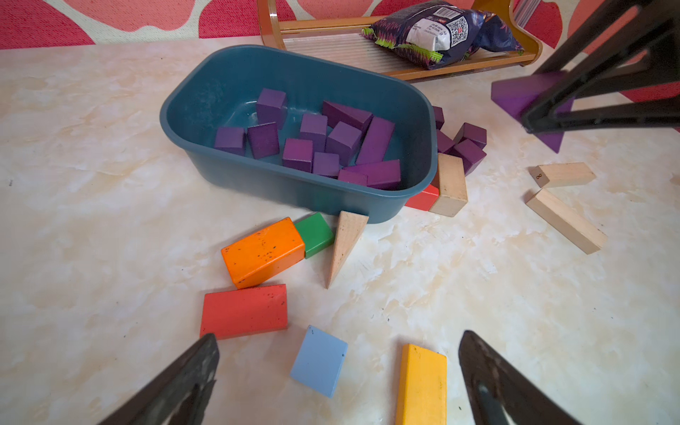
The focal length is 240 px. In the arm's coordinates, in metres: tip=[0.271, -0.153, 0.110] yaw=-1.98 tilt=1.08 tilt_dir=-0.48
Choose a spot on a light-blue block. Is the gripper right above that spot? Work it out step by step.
Light-blue block: pixel (319, 360)
Going straight down, the gripper lands at: (323, 357)
Gap right in the image ≈ -0.002 m
Gap up in the image ≈ -0.002 m
Image right, in the arm's axes = (cos(yaw), sin(yaw)) = (cos(-1.98), sin(-1.98)) = (-0.398, -0.917)
Image up, in the arm's axes = (-sin(yaw), cos(yaw)) = (0.917, -0.398)
Move = gap right × image right + gap up × image up = -0.002 × (-0.398, -0.917) + (-0.002) × (0.917, -0.398) = (-0.001, 0.003) m
New position = tip + move = (0.271, -0.153) + (-0.001, 0.003) = (0.270, -0.150) m
Distance to move = √((-0.001)² + 0.003²) = 0.003 m
Lined up (within 0.02 m)? 0.003 < 0.02, so yes
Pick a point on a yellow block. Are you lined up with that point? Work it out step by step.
Yellow block: pixel (422, 386)
Going straight down, the gripper lands at: (323, 357)
Gap right in the image ≈ 0.071 m
Gap up in the image ≈ -0.015 m
Image right, in the arm's axes = (cos(yaw), sin(yaw)) = (cos(-1.98), sin(-1.98)) = (-0.398, -0.917)
Image up, in the arm's axes = (-sin(yaw), cos(yaw)) = (0.917, -0.398)
Move = gap right × image right + gap up × image up = 0.071 × (-0.398, -0.917) + (-0.015) × (0.917, -0.398) = (-0.042, -0.059) m
New position = tip + move = (0.271, -0.153) + (-0.042, -0.059) = (0.229, -0.212) m
Distance to move = √((-0.042)² + (-0.059)²) = 0.072 m
Lined up (within 0.02 m)? 0.072 ≥ 0.02, so no
